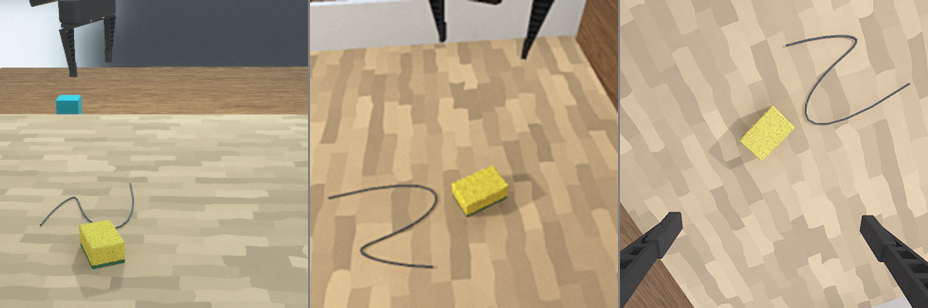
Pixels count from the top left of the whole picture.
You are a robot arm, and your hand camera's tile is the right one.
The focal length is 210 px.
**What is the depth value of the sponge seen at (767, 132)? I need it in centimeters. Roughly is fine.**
Around 38cm.

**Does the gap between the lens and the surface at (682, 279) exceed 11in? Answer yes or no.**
yes

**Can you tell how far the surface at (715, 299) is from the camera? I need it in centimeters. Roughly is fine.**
I'd say 53cm.

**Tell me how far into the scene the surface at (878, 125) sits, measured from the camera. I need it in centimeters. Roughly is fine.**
The camera is 42cm from the surface at (878, 125).

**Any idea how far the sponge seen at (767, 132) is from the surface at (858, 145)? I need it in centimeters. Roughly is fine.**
About 20cm apart.

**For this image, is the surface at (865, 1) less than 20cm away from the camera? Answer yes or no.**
no

